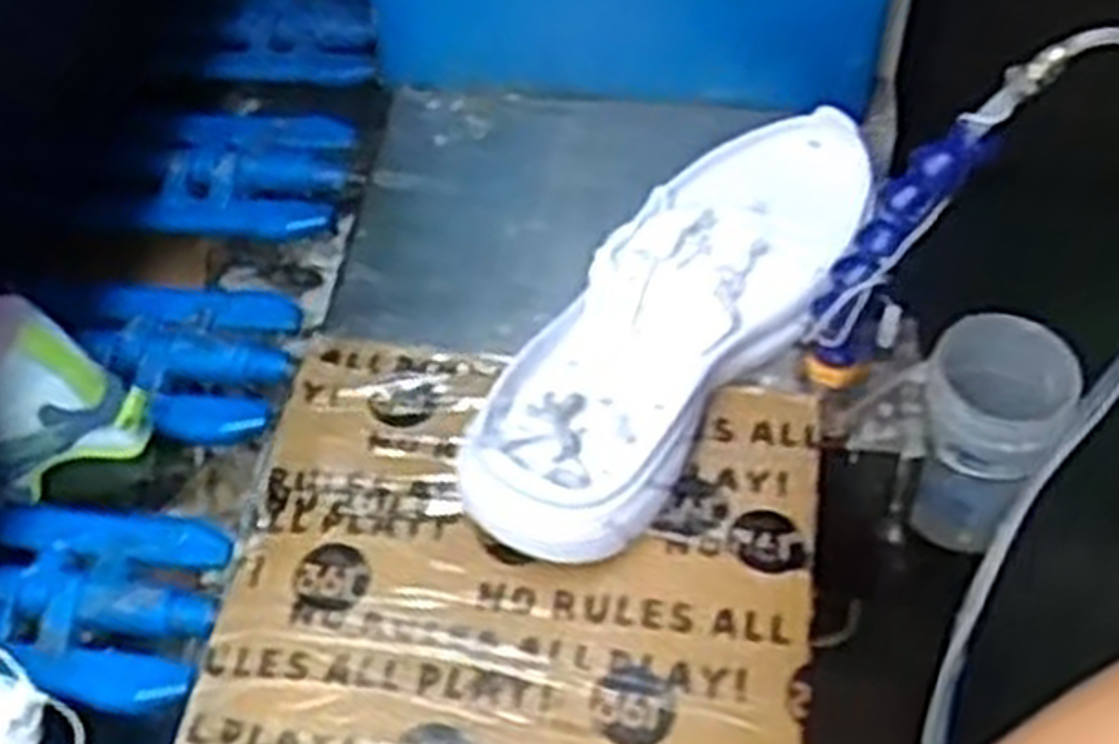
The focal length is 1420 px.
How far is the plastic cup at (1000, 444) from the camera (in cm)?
76.1
